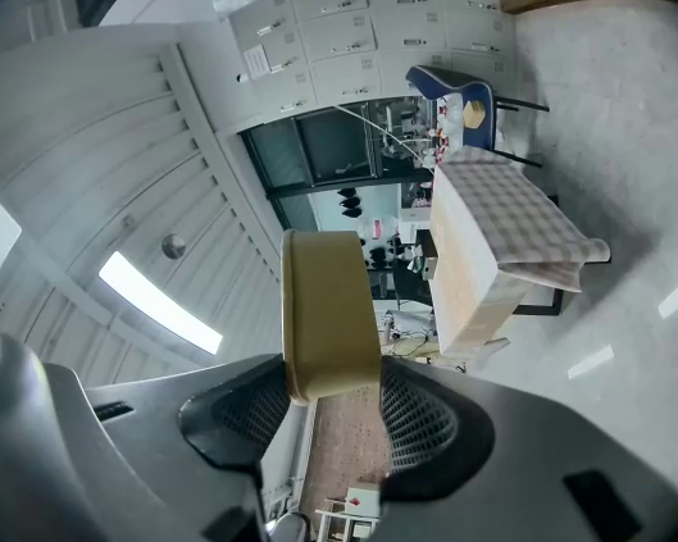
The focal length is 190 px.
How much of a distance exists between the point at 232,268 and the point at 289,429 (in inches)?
168.98

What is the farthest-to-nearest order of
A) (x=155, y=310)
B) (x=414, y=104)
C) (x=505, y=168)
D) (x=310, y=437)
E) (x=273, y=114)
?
(x=310, y=437) → (x=414, y=104) → (x=273, y=114) → (x=155, y=310) → (x=505, y=168)

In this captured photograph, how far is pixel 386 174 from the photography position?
2.80 m

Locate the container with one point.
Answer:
[328, 309]

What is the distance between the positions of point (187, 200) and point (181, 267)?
93.0 centimetres

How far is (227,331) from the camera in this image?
2856 mm

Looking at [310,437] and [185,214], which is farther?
[310,437]

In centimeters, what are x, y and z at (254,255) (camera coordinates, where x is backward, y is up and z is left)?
(-368.0, 29.8, 168.7)

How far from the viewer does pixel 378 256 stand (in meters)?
4.28

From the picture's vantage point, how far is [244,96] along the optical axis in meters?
1.86

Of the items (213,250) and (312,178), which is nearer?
(213,250)

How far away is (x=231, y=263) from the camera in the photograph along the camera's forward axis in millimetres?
3035

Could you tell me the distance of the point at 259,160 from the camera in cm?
296.2

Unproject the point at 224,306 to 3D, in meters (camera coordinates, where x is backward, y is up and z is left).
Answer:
(-2.840, -0.592, 1.825)

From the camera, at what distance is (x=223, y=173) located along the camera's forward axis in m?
2.59

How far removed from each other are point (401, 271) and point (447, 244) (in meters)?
0.86

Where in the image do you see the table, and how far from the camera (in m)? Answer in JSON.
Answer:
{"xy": [479, 251], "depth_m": 0.681}

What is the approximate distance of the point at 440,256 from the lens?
1.26 m

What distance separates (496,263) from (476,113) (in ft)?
4.12
